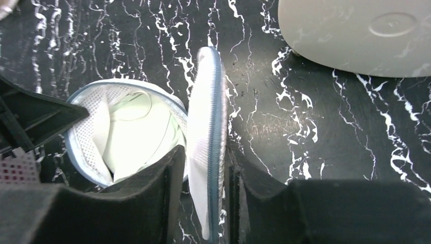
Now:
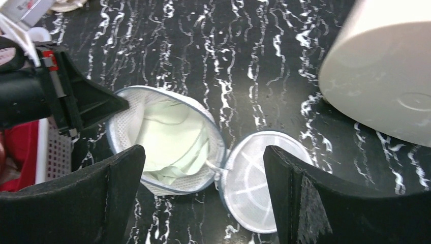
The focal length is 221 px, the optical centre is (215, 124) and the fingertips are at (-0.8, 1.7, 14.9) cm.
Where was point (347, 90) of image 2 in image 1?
[317, 36]
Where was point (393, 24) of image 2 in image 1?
out of view
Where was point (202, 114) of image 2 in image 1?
[165, 98]
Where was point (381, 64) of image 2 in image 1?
out of view
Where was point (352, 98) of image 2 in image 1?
[323, 44]
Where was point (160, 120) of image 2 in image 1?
[126, 118]
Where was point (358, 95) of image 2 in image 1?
[329, 40]
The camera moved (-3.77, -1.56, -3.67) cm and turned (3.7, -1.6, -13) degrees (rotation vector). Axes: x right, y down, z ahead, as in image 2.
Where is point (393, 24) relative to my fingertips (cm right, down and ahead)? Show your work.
Same point in image 1: out of view, so can't triangulate
Depth by eye ≈ 18.9 cm
Right of the camera ≈ 15.4 cm
Down from the camera ≈ -8.6 cm
Offset = (right, down, depth) - fingertips = (15.4, -8.6, 18.9) - (-0.8, 1.7, 14.9) = (16.2, -10.3, 4.0) cm
Would the fingertips close on that exact spot? no
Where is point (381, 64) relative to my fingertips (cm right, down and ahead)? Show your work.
Same point in image 1: out of view, so can't triangulate
Depth by eye ≈ 22.9 cm
Right of the camera ≈ 17.4 cm
Down from the camera ≈ -6.3 cm
Offset = (right, down, depth) - fingertips = (17.4, -6.3, 22.9) - (-0.8, 1.7, 14.9) = (18.2, -8.0, 8.0) cm
Would the fingertips close on that exact spot? no
